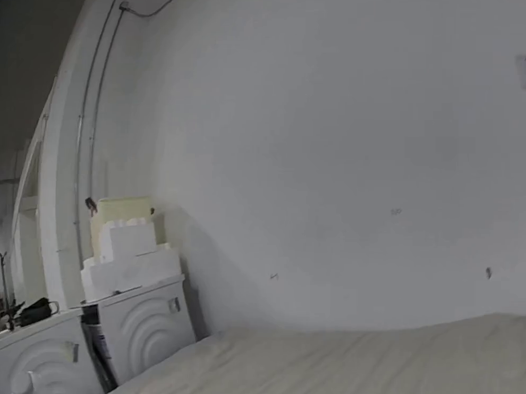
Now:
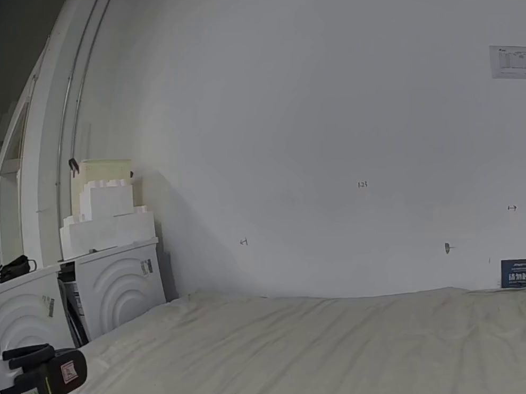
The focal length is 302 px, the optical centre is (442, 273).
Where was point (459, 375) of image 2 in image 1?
out of view
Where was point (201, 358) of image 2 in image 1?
out of view
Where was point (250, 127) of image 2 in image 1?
[271, 158]
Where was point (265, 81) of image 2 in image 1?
[283, 109]
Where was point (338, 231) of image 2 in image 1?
[373, 261]
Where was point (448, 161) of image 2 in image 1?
[483, 182]
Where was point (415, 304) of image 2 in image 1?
[461, 335]
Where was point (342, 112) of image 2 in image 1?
[368, 137]
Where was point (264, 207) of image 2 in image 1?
[293, 241]
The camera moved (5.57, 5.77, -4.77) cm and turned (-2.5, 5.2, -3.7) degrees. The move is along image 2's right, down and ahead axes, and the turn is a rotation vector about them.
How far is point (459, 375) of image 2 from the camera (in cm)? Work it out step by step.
Same point in image 1: out of view, so can't triangulate
Estimated depth: about 60.3 cm
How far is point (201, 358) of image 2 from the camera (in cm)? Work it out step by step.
Same point in image 1: out of view, so can't triangulate
Estimated depth: about 63.3 cm
